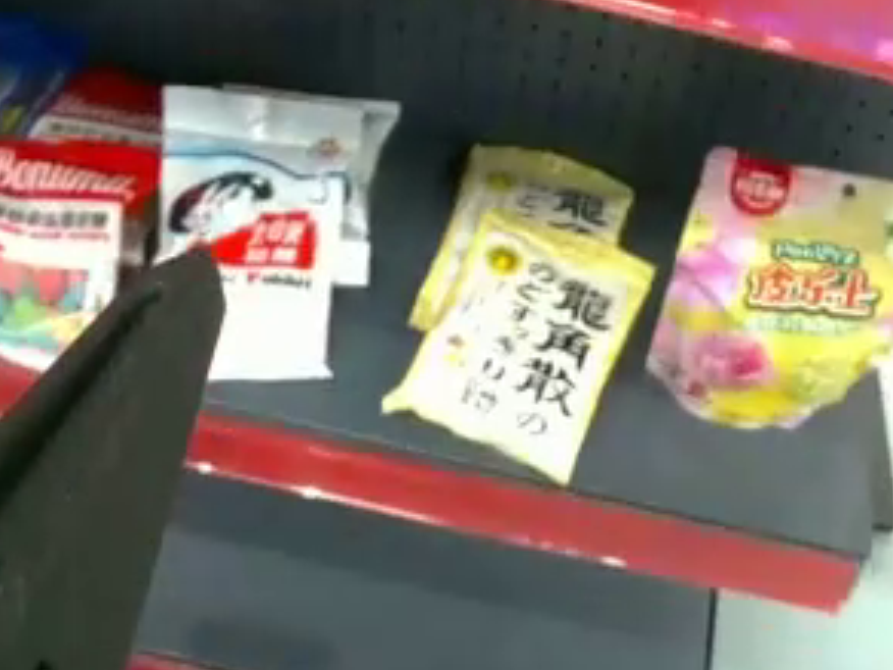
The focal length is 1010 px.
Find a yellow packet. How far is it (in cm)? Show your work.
Pixel: (506, 380)
Endpoints: (447, 306), (610, 375)
Apparent size = √((610 - 447)² + (375 - 306)²) = 177 px
Actual size ≈ 12.0 cm
Distance = focal length × actual size / apparent size = 1010 × 12.0 / 177 = 68.5 cm
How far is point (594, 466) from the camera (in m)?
0.662
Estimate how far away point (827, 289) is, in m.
0.606
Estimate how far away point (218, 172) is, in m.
0.695
